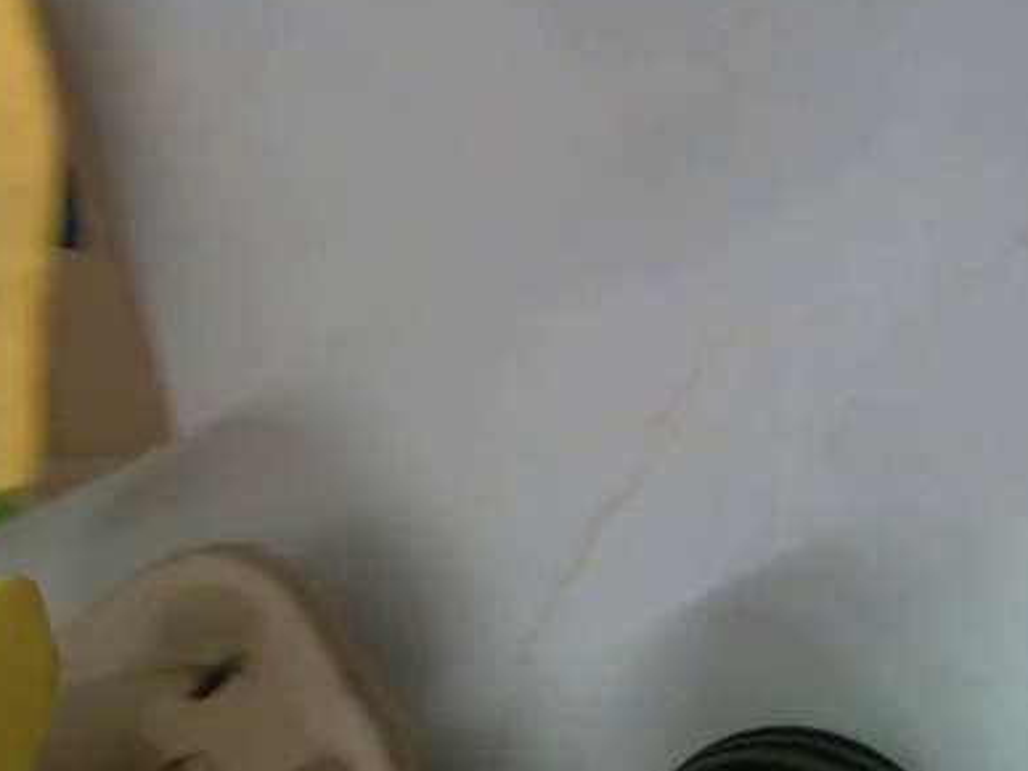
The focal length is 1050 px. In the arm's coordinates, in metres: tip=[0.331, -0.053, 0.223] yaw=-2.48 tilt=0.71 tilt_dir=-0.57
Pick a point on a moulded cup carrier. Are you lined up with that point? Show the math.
Moulded cup carrier: pixel (215, 740)
Spot straight below the gripper: (767, 521)
Offset right in the picture ≈ -0.160 m
Offset up in the picture ≈ -0.066 m
Picture right, in the arm's axes = (cos(yaw), sin(yaw)) = (cos(-2.48), sin(-2.48)) = (-0.789, -0.614)
Picture up, in the arm's axes = (-sin(yaw), cos(yaw)) = (0.614, -0.789)
Move = offset right × picture right + offset up × picture up = -0.160 × (-0.789, -0.614) + (-0.066) × (0.614, -0.789) = (0.086, 0.150) m
New position = tip + move = (0.331, -0.053) + (0.086, 0.150) = (0.417, 0.097) m
Distance to move = √(0.086² + 0.150²) = 0.173 m
Lined up (within 0.02 m)? 0.173 ≥ 0.02, so no
